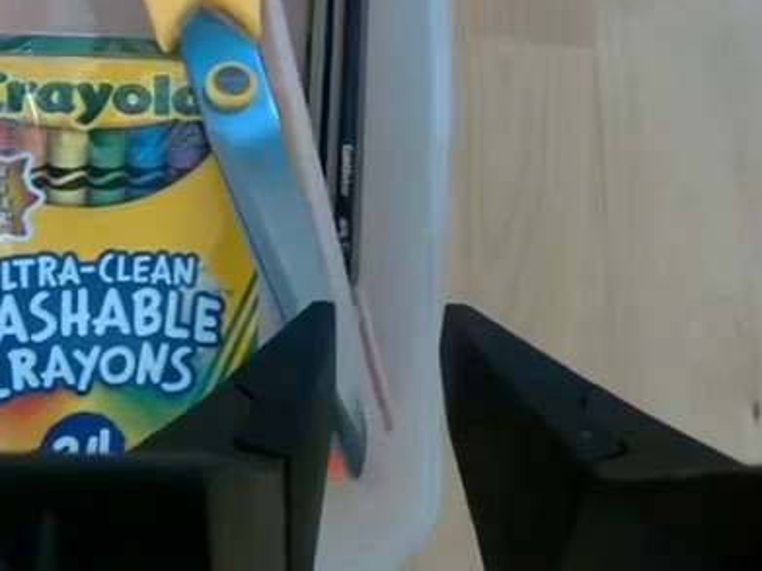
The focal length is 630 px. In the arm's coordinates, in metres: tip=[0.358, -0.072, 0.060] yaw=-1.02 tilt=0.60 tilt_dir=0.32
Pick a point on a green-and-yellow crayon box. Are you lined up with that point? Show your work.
Green-and-yellow crayon box: at (82, 291)
Going straight down, the gripper lands at: (335, 350)
Offset right in the picture ≈ -0.058 m
Offset up in the picture ≈ 0.010 m
Picture right, in the arm's axes = (cos(yaw), sin(yaw)) = (cos(-1.02), sin(-1.02)) = (0.523, -0.852)
Picture up, in the arm's axes = (-sin(yaw), cos(yaw)) = (0.852, 0.523)
Move = offset right * picture right + offset up * picture up = -0.058 * (0.523, -0.852) + 0.010 * (0.852, 0.523) = (-0.022, 0.055) m
Target = tip + move = (0.358, -0.072) + (-0.022, 0.055) = (0.336, -0.017) m
Length of the move = sqrt((-0.022)^2 + 0.055^2) = 0.059 m
Lined up (within 0.02 m)? 0.059 >= 0.02, so no
